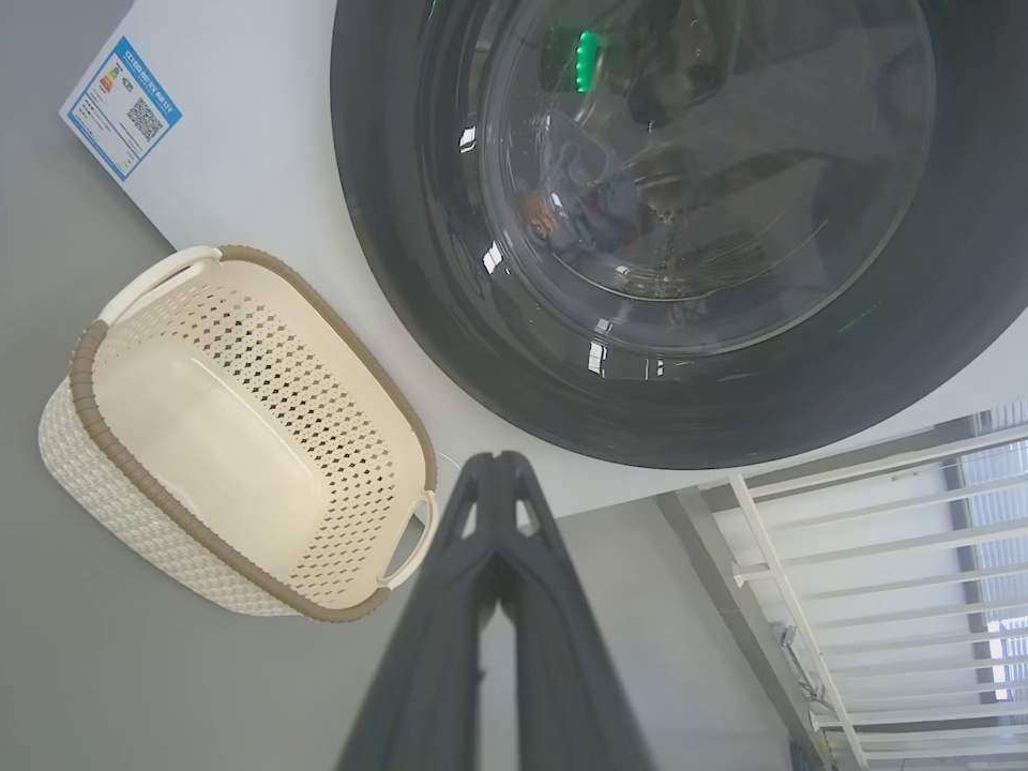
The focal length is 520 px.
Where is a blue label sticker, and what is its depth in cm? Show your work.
Position in the image: (122, 114)
Endpoints: (91, 80), (158, 141)
Apparent span = sqrt((158 - 91)^2 + (141 - 80)^2) = 91 px
Physical span ≈ 6.9 cm
Depth = focal length * physical span / apparent span = 520 * 6.9 / 91 = 39.4 cm
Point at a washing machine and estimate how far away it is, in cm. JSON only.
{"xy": [708, 237], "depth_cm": 39.4}
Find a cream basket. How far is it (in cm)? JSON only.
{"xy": [237, 442], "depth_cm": 49.7}
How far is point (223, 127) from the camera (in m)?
0.401
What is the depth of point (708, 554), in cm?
160.8
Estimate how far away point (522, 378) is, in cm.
42.4
